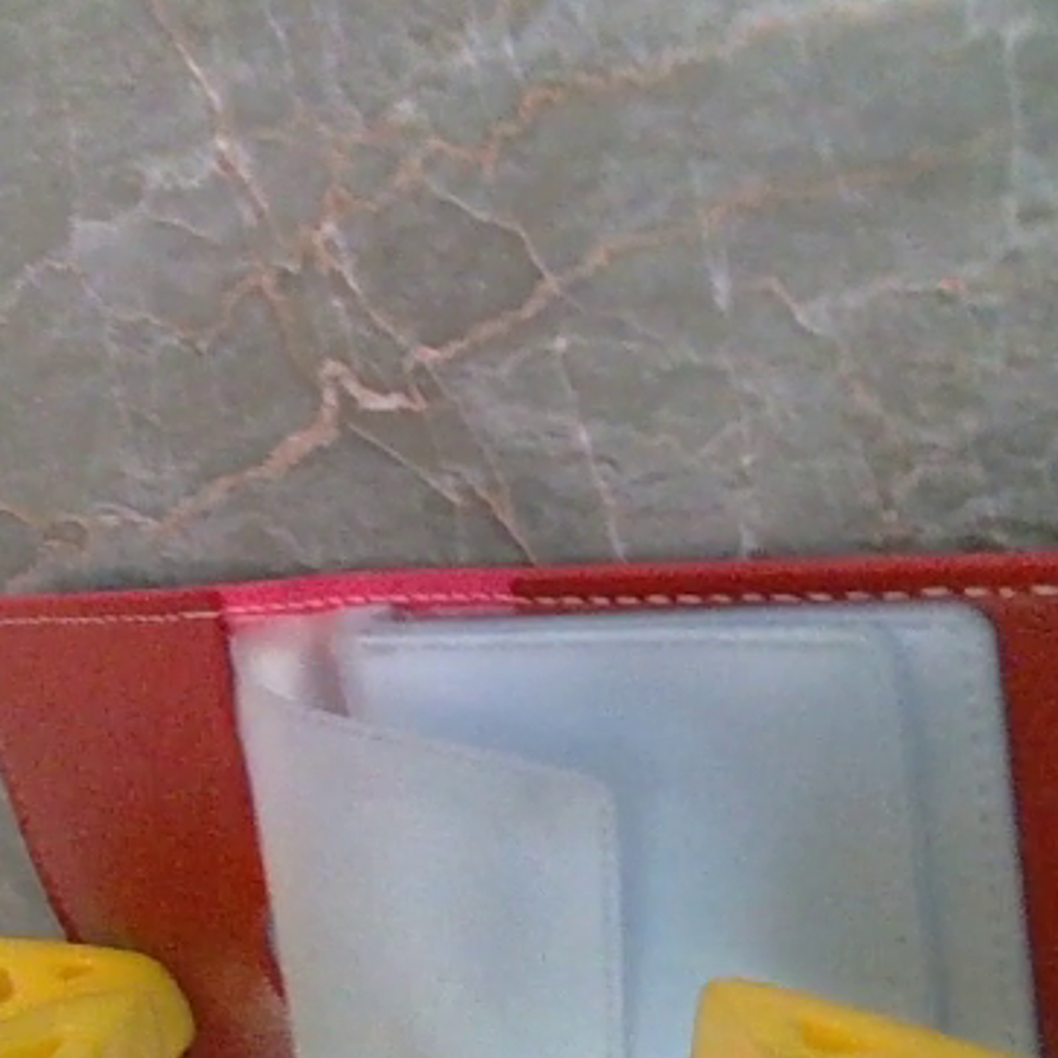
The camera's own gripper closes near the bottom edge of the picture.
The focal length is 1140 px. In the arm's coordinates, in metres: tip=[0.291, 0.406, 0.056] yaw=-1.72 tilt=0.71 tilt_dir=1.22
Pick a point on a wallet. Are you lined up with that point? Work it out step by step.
Wallet: at (441, 832)
Spot straight below the gripper: (594, 894)
Error right in the image ≈ -0.017 m
Error up in the image ≈ 0.001 m
Image right, in the arm's axes = (cos(yaw), sin(yaw)) = (cos(-1.72), sin(-1.72)) = (-0.149, -0.989)
Image up, in the arm's axes = (-sin(yaw), cos(yaw)) = (0.989, -0.149)
Move = error right · image right + error up · image up = -0.017 · (-0.149, -0.989) + 0.001 · (0.989, -0.149) = (0.004, 0.017) m
Target = tip + move = (0.291, 0.406) + (0.004, 0.017) = (0.295, 0.423) m
Length of the move = √(0.004² + 0.017²) = 0.017 m
Lined up (within 0.02 m)? 0.017 < 0.02, so yes
